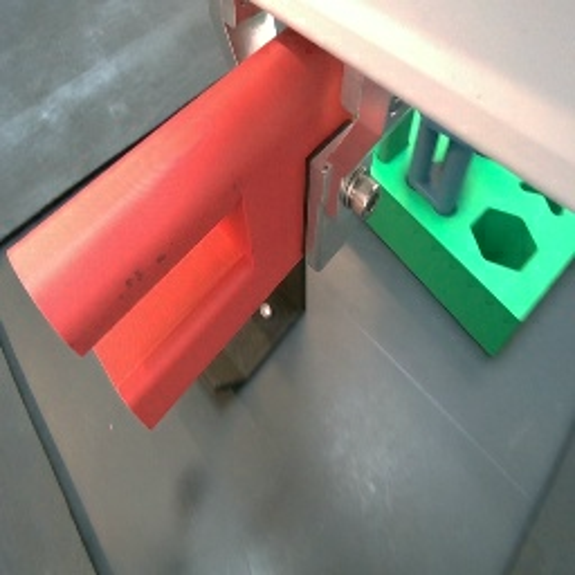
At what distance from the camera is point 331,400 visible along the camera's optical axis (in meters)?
0.297

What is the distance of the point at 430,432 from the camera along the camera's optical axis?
28.1 cm

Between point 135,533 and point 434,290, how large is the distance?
0.296 m

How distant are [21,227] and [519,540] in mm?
528

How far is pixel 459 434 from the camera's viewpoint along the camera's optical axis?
27.8cm

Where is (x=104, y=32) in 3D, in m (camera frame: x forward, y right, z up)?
(0.434, -0.221, 0.240)

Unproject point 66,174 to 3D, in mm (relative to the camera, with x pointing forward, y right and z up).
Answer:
(416, -257, 102)

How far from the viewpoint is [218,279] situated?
0.127 m

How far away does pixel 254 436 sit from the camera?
0.943ft

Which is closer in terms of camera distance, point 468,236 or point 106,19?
point 468,236

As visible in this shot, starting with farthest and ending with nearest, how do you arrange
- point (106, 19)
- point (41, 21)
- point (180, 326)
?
point (106, 19) → point (41, 21) → point (180, 326)

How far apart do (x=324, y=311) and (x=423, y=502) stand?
0.143m

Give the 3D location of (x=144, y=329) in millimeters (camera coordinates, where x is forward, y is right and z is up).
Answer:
(119, -46, -11)

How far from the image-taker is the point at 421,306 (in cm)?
33.0

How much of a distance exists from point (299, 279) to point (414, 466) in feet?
0.469

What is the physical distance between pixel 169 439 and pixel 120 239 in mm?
236

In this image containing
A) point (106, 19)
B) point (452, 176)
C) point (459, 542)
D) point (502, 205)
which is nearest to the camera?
point (459, 542)

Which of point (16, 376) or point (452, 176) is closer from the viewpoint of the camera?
point (452, 176)

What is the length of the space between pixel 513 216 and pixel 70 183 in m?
0.474

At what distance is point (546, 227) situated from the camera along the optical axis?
0.298 meters

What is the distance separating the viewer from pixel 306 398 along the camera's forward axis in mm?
299

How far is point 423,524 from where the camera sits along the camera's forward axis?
253 mm

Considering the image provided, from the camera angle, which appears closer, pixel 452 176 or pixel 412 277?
pixel 452 176
